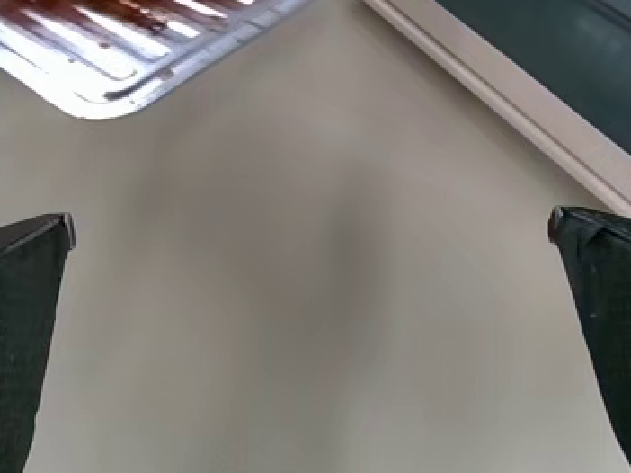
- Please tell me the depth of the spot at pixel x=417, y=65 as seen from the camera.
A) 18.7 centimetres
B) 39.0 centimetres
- B) 39.0 centimetres
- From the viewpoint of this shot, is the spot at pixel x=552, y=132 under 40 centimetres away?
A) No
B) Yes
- B) Yes
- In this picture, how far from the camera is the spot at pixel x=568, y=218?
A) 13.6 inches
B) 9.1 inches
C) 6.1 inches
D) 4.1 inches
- D) 4.1 inches
